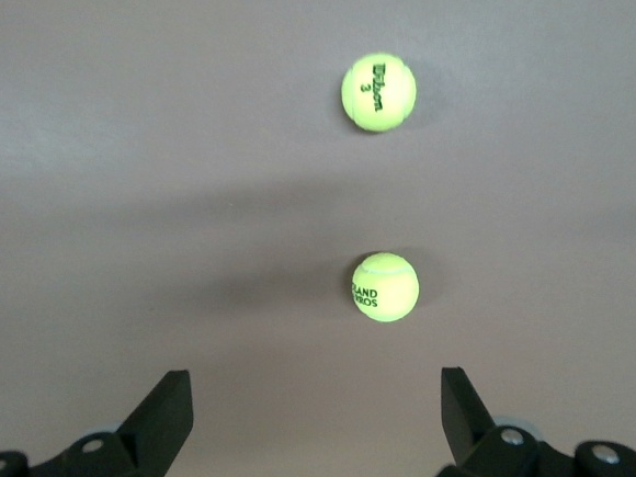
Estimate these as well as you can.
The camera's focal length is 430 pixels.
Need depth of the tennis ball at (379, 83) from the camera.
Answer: 36.0 cm
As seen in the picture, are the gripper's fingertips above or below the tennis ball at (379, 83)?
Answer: below
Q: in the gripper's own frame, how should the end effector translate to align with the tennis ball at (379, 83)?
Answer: right by 4.3 cm / up by 15.4 cm
